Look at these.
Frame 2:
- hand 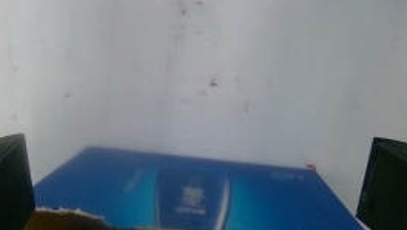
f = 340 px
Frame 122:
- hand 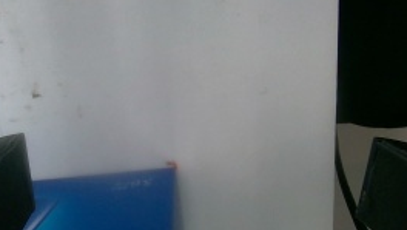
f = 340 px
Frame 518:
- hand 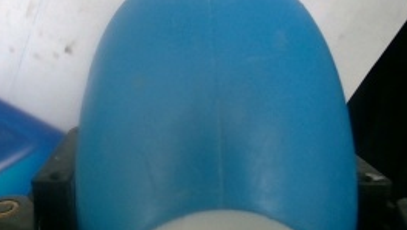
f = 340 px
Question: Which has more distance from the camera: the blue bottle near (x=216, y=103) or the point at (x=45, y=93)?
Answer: the point at (x=45, y=93)

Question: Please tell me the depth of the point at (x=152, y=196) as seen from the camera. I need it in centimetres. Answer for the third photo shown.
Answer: 6.4 centimeters

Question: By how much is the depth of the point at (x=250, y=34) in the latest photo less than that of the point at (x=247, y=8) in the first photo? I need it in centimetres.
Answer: 25.8 centimeters

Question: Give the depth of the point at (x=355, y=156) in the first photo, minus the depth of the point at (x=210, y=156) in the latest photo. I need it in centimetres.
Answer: 29.5 centimeters

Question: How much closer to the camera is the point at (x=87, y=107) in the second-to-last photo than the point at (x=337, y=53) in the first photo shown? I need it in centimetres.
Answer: 5.7 centimeters

